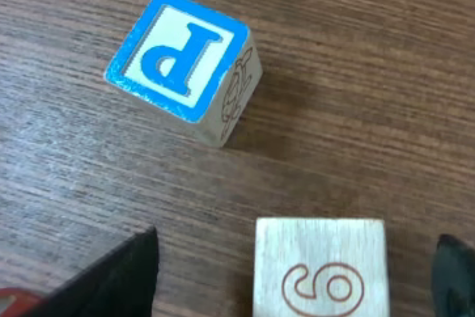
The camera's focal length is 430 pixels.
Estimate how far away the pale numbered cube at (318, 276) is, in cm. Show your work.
Actual size ≈ 3.0 cm
Opposite edges: (254, 276), (386, 276)
Size in the image = 386 - 254 = 132 px
Distance from the camera = focal length * actual size / size in the image = 430 * 3.0 / 132 = 9.8 cm
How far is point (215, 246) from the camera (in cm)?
12.6
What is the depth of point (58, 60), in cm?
14.8
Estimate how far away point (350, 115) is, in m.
0.138
